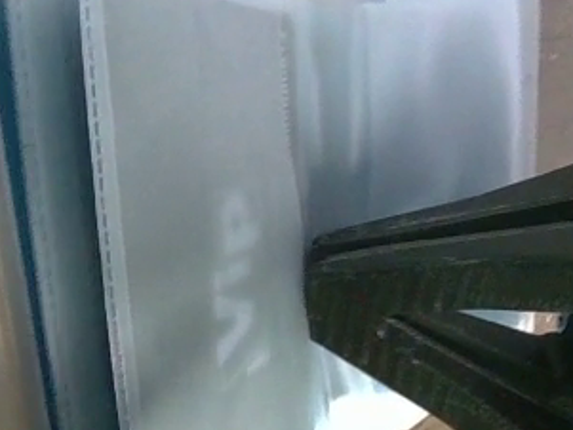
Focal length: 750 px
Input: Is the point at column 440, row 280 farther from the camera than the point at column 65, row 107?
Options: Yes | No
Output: Yes
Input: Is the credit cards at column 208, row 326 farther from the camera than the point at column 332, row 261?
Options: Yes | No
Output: No
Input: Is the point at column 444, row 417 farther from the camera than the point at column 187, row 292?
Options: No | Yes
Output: Yes
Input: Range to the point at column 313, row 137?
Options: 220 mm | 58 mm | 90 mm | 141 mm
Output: 141 mm
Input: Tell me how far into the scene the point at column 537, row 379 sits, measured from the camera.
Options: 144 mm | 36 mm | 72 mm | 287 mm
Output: 144 mm
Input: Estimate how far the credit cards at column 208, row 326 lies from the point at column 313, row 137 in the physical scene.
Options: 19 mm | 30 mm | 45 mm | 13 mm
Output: 45 mm
